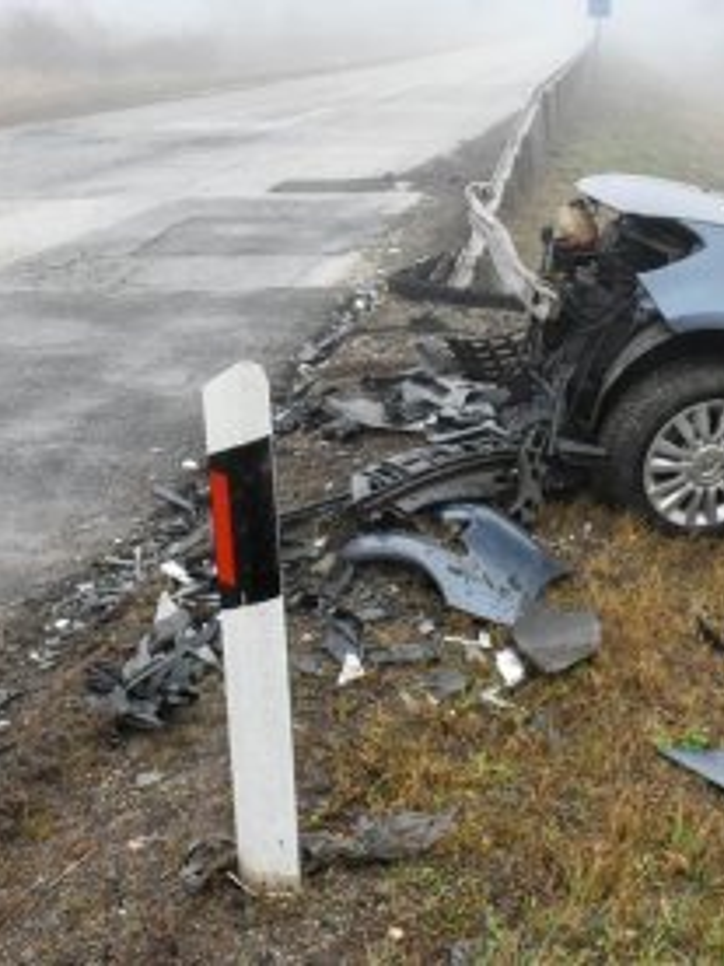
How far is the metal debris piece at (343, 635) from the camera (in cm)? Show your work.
Opposite edges: (340, 613), (340, 663)
Actual size ~ 16.6 cm
Size in the image = 663 - 613 = 50 px
Focal length ~ 1320 px
Depth = focal length * actual size / size in the image = 1320 * 16.6 / 50 = 438.2 cm
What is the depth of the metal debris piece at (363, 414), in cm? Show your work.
Opposite edges: (323, 404), (395, 424)
Actual size ~ 36.9 cm
Size in the image = sqrt((395 - 323)**2 + (424 - 404)**2) = 75 px
Depth = focal length * actual size / size in the image = 1320 * 36.9 / 75 = 649.4 cm
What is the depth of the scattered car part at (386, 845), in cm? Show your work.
Opposite edges: (300, 848), (450, 831)
Actual size ~ 38.8 cm
Size in the image = sqrt((450 - 300)**2 + (848 - 831)**2) = 151 px
Depth = focal length * actual size / size in the image = 1320 * 38.8 / 151 = 339.2 cm
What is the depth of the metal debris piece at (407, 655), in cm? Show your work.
Opposite edges: (367, 657), (437, 651)
Actual size ~ 23.2 cm
Size in the image = sqrt((437 - 367)**2 + (657 - 651)**2) = 70 px
Depth = focal length * actual size / size in the image = 1320 * 23.2 / 70 = 437.5 cm
